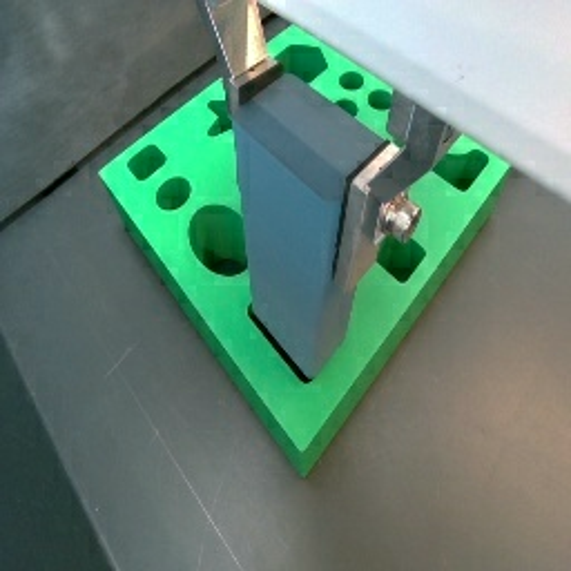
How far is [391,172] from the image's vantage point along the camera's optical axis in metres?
0.104

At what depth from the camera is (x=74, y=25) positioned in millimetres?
346

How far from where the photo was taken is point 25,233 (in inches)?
12.75

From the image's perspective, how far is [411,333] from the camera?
25.3 cm

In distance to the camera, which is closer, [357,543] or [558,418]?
[357,543]

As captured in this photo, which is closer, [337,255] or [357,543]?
[337,255]

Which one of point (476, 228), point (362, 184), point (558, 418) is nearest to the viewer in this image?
point (362, 184)

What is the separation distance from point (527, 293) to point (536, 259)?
0.091 feet

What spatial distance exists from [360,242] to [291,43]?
0.277 m

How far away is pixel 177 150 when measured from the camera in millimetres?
282

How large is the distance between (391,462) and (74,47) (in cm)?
40.2

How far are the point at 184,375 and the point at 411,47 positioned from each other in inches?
8.77

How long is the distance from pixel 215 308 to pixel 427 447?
14.8 centimetres

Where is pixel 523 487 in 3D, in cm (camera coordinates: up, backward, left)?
(-8.9, -20.6, -14.5)

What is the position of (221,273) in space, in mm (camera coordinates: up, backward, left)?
(9, -289, 47)

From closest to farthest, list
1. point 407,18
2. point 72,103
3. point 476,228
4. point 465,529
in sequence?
point 407,18, point 465,529, point 476,228, point 72,103

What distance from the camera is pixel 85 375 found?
25.7 cm

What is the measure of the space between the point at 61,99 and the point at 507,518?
448 millimetres

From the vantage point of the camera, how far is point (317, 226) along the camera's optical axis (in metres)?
0.117

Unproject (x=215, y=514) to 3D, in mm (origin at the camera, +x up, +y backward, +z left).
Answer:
(-104, -212, 39)

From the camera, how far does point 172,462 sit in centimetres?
22.7

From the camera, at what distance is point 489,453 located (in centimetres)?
21.5

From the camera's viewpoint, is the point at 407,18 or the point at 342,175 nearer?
the point at 407,18
